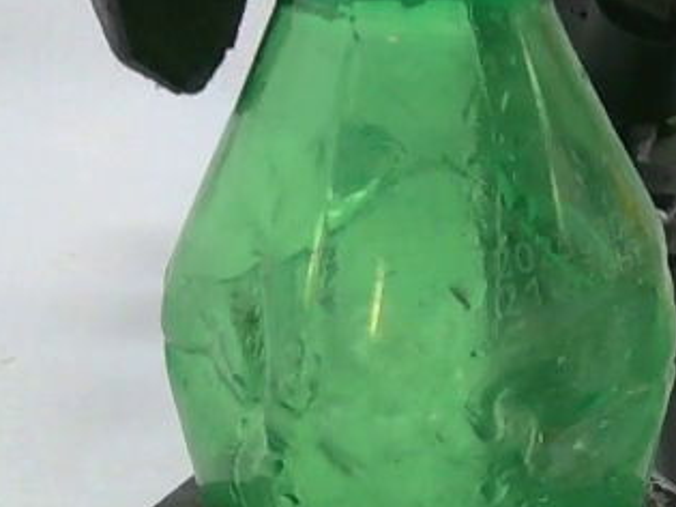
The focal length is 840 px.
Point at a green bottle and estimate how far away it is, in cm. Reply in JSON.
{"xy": [423, 334], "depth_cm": 8.1}
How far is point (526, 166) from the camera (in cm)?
8.0
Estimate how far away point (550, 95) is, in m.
0.08
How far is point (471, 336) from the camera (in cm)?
8.1
